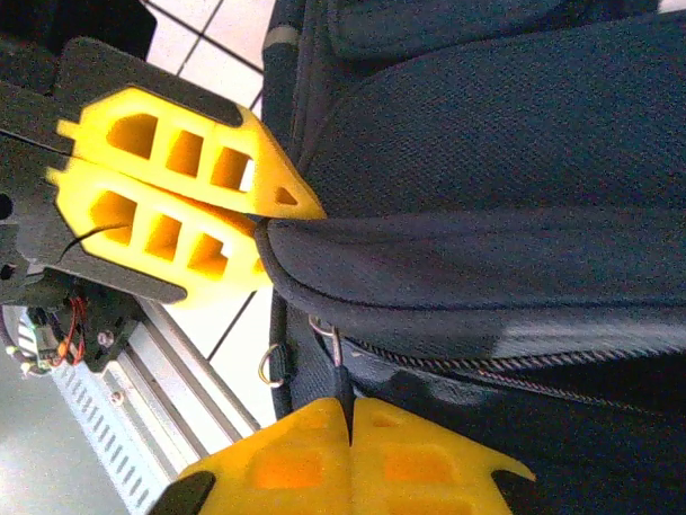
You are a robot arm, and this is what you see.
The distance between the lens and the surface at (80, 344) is 375 mm.
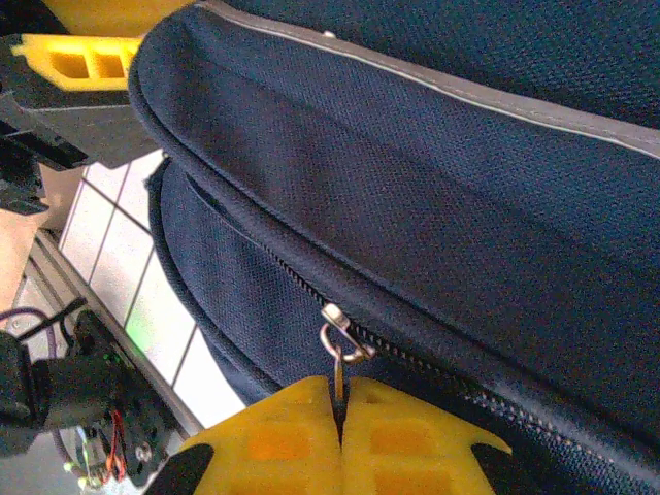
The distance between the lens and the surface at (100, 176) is 480 mm.
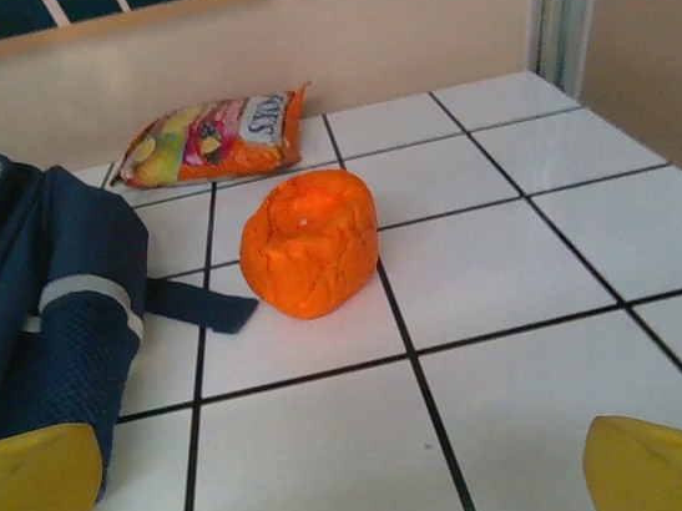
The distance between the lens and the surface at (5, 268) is 228 mm.
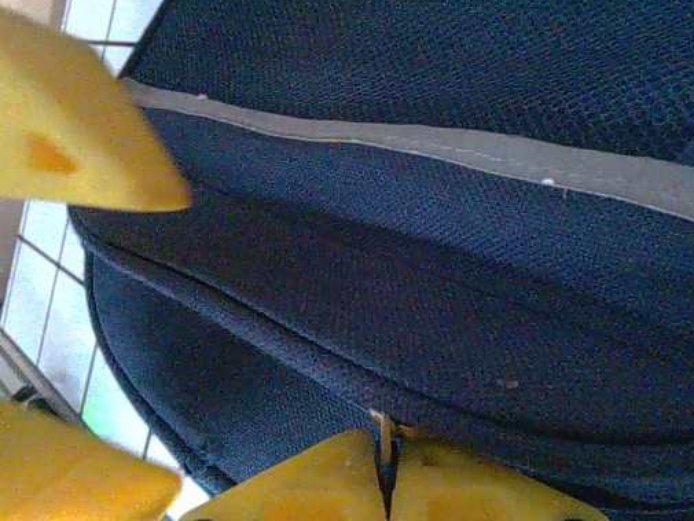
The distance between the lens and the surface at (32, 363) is 522 mm.
